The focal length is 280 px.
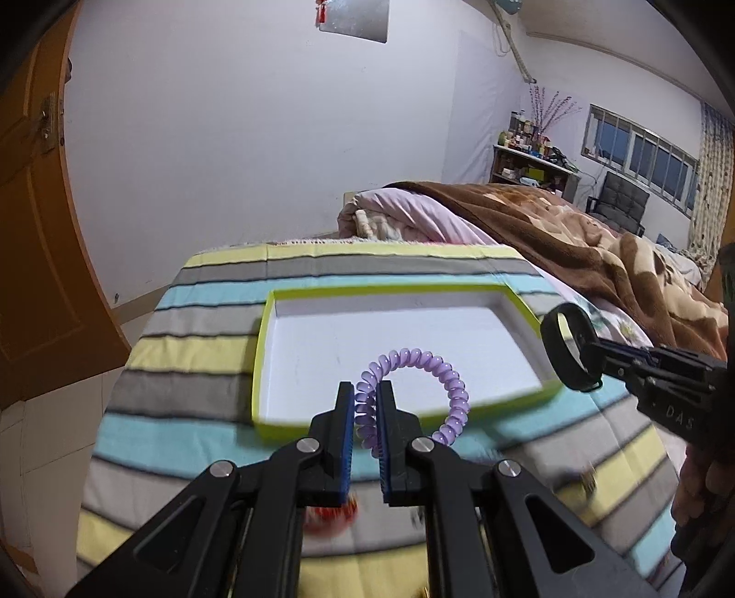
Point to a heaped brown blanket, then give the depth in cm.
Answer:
(574, 230), 84.7 cm

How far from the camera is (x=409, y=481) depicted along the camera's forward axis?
0.069 m

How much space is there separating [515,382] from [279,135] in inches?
48.82

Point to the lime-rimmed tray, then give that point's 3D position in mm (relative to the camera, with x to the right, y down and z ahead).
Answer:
(460, 295), at (114, -25, 316)

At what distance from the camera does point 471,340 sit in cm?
28.3

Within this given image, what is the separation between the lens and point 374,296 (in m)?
0.300

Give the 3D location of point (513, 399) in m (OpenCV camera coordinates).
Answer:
(0.119, 0.065, 0.194)

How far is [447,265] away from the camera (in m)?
0.405

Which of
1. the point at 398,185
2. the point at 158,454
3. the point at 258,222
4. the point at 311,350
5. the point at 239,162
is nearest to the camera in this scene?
the point at 158,454

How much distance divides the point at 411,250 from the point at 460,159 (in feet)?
5.858

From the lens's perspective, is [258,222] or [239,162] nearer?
[239,162]

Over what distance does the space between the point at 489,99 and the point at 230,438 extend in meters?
2.481

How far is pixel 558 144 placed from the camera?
1.694 m

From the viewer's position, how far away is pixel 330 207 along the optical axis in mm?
1378

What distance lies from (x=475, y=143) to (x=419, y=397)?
7.214 feet

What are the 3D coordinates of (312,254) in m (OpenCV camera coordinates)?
(-0.073, -0.091, 0.402)

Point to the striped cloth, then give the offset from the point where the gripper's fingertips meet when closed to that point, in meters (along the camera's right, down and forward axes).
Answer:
[207,354], offset (-0.150, 0.002, 0.112)

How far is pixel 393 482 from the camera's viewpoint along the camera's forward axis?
0.069 m

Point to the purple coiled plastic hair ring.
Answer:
(416, 391)

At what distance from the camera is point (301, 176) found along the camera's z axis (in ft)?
3.883

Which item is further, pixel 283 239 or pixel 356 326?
pixel 283 239
